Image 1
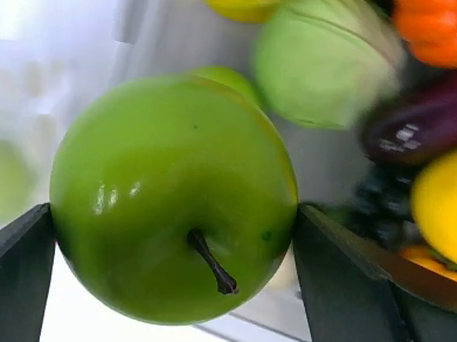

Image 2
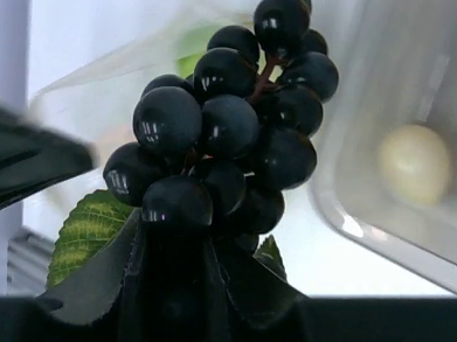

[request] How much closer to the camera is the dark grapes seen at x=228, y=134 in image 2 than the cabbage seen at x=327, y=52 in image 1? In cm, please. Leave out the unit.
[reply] 15.1
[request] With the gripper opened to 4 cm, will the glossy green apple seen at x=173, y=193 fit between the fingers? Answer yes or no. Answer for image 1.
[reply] no
